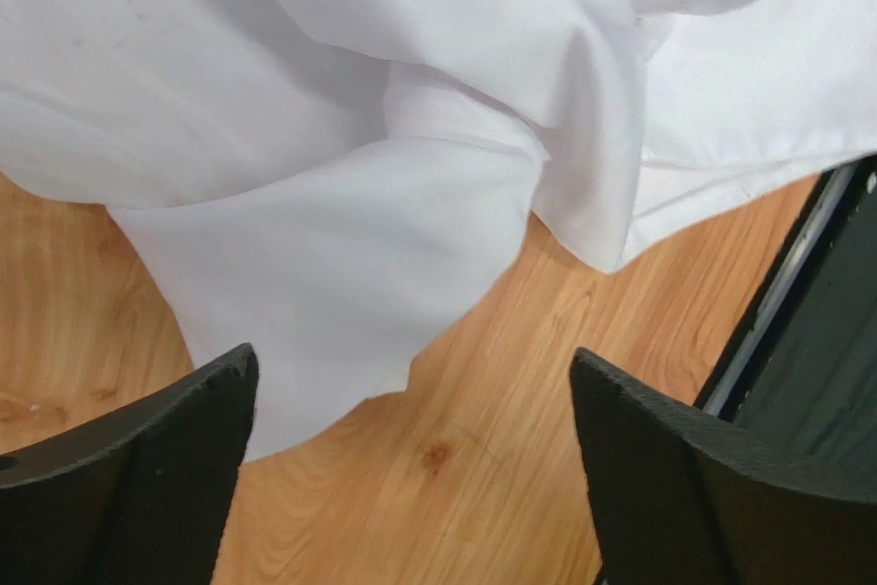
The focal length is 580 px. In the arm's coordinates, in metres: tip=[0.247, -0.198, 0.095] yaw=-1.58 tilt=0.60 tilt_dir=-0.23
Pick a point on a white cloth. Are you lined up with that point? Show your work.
White cloth: at (319, 122)
Going straight down, the gripper lands at: (400, 328)
Error right in the picture: about -0.024 m
Error up in the picture: about 0.059 m
Picture right, in the arm's axes = (cos(yaw), sin(yaw)) = (cos(-1.58), sin(-1.58)) = (-0.009, -1.000)
Picture up, in the arm's axes = (-sin(yaw), cos(yaw)) = (1.000, -0.009)
Move = error right * picture right + error up * picture up = -0.024 * (-0.009, -1.000) + 0.059 * (1.000, -0.009) = (0.059, 0.023) m
Target = tip + move = (0.247, -0.198) + (0.059, 0.023) = (0.306, -0.175) m
Distance to move = sqrt(0.059^2 + 0.023^2) = 0.063 m
Lined up (within 0.02 m)? 0.063 >= 0.02, so no
